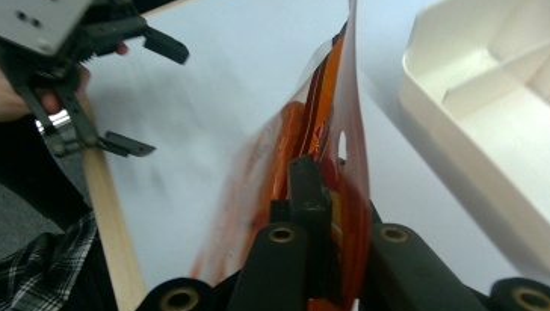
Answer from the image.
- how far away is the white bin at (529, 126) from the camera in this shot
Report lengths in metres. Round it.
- ~0.30 metres
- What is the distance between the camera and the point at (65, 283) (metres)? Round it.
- ~0.35 metres
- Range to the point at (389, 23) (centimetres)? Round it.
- ~39 centimetres
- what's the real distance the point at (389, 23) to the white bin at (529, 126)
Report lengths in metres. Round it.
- ~0.19 metres
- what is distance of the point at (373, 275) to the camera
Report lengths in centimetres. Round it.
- ~7 centimetres
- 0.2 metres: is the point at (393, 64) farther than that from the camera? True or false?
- True
